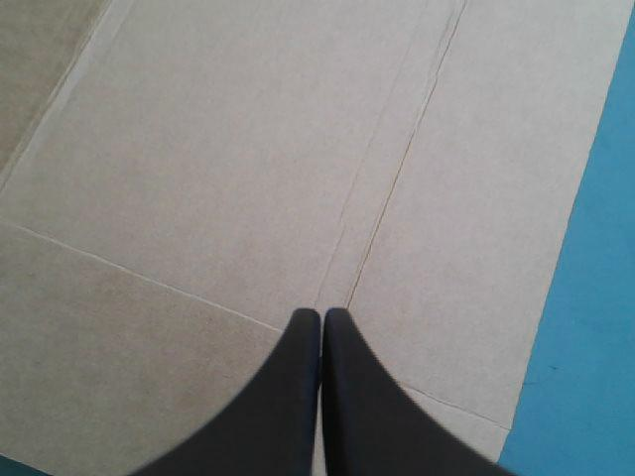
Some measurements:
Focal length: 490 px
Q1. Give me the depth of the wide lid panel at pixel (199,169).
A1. around 26.2 centimetres

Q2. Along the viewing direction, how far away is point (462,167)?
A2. around 27.7 centimetres

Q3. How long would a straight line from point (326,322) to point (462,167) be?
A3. around 19.3 centimetres

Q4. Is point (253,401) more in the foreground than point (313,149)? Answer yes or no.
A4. yes

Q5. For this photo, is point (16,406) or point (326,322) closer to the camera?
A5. point (326,322)

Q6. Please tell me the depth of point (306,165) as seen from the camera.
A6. around 26.8 centimetres

